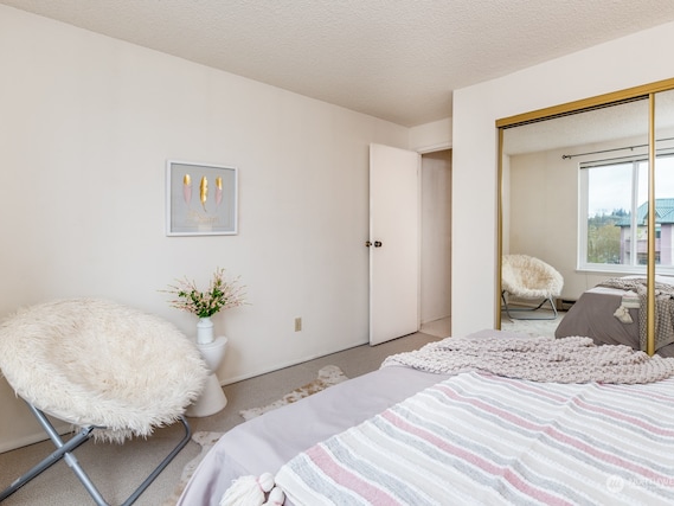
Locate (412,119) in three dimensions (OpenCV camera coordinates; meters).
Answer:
(0.82, -1.47, 4.15)

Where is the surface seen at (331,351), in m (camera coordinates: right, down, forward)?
(-0.07, 0.97, 3.70)

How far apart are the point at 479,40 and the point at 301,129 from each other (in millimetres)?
1567

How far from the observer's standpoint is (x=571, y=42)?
253cm

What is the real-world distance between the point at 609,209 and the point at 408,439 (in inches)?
100

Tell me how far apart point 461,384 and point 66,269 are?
227cm

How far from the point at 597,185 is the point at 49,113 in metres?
3.59

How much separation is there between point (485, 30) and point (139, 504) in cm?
314

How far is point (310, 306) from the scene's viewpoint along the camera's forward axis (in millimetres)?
3529

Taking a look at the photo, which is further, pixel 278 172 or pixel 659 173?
pixel 278 172

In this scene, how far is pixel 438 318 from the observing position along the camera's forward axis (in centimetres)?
519

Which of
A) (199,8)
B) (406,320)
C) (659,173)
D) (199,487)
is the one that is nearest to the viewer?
(199,487)

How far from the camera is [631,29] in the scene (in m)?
2.40

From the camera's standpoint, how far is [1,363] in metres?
1.61

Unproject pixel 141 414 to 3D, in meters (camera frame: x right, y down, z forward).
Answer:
(-0.86, 0.71, 1.62)

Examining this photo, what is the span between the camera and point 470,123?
323cm

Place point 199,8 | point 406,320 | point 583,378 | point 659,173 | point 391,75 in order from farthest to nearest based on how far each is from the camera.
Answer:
point 406,320 > point 391,75 > point 659,173 > point 199,8 > point 583,378

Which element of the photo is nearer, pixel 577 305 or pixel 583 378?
pixel 583 378

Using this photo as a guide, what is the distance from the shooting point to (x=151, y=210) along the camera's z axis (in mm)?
2522

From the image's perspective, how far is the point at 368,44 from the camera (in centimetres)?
248

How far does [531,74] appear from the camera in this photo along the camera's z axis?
9.54 ft

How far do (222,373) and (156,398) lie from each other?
1193 mm
